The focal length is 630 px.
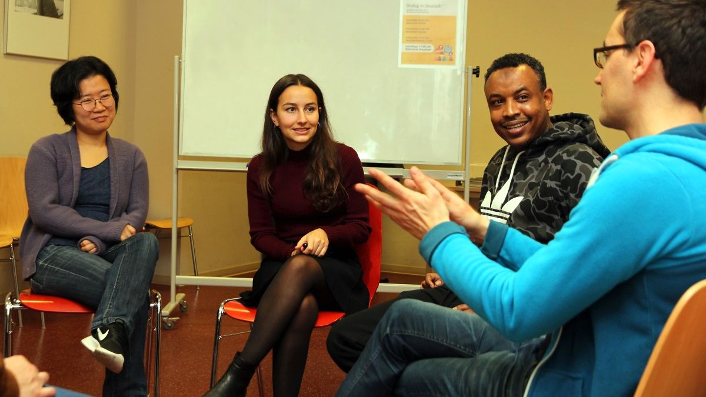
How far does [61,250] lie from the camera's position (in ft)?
6.98

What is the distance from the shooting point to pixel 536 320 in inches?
35.9

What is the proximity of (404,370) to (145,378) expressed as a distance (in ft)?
3.40

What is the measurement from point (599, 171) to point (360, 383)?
27.1 inches

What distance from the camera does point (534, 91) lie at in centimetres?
196

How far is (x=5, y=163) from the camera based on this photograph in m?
3.52

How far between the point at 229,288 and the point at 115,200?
2338 mm

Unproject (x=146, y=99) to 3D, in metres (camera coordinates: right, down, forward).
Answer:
(-1.53, -0.73, 4.68)

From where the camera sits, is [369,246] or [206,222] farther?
[206,222]

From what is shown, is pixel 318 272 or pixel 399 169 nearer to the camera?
pixel 318 272

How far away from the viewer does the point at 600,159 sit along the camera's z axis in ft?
5.77

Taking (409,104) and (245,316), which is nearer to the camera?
(245,316)

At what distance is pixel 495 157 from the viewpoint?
2111 millimetres

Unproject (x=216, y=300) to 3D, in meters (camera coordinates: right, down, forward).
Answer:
(-0.89, 0.67, 4.14)

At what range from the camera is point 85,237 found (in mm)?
2180

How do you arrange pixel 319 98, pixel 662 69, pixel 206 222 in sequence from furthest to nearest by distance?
pixel 206 222
pixel 319 98
pixel 662 69

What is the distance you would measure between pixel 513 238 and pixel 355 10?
8.29 ft

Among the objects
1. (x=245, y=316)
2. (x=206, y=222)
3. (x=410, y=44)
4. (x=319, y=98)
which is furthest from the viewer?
(x=206, y=222)

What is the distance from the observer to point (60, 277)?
202 centimetres

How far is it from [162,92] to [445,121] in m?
2.29

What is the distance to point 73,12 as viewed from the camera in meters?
4.14

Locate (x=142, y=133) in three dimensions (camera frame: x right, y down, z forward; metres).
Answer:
(-1.56, -0.48, 4.69)

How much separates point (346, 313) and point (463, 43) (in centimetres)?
191
